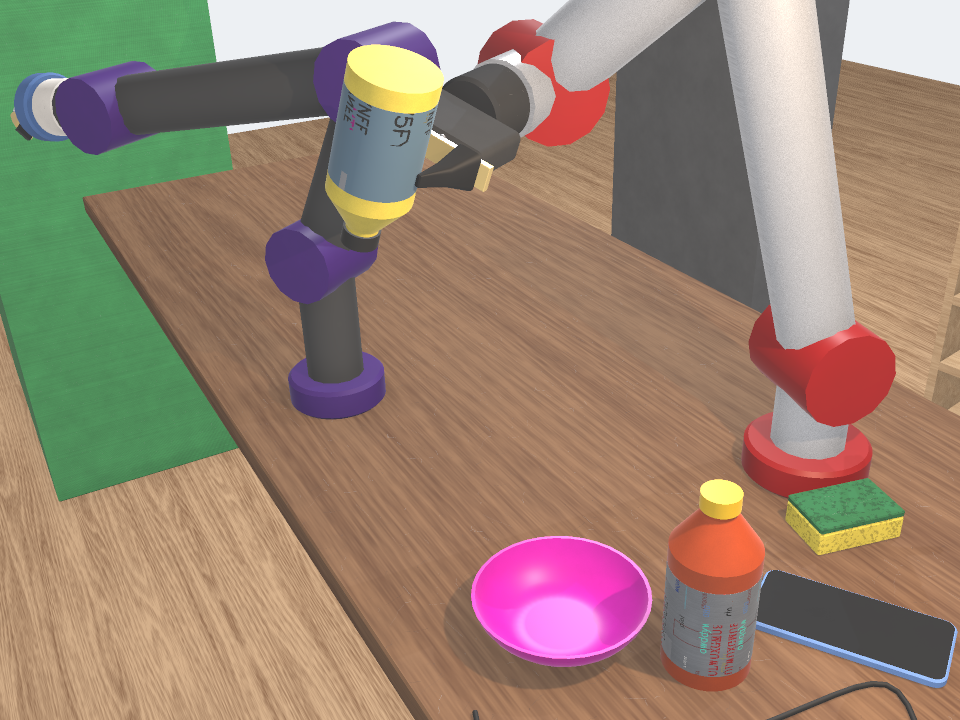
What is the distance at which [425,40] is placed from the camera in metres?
0.954

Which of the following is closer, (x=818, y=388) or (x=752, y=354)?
(x=818, y=388)

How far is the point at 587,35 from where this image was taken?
2.702ft

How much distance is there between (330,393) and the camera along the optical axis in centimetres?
110.6

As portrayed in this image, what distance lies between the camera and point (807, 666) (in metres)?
0.780

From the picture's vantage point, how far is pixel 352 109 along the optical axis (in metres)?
0.689

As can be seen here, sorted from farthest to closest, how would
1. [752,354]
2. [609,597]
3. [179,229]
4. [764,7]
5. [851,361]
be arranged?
[179,229]
[752,354]
[851,361]
[609,597]
[764,7]

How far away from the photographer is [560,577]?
0.864m

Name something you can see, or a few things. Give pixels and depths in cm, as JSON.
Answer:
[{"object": "phone", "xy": [857, 628], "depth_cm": 80.2}]

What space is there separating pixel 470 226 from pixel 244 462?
1074 mm

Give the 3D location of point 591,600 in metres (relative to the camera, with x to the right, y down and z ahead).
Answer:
(0.094, 0.202, 0.847)

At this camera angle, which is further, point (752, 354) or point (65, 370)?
point (65, 370)

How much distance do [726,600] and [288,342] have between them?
739mm

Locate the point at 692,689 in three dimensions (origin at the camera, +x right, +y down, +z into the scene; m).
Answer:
(0.161, 0.249, 0.763)

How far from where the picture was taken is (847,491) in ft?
3.039

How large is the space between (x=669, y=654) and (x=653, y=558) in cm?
13.8

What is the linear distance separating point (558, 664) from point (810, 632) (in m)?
0.209

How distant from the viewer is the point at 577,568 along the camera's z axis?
2.838ft
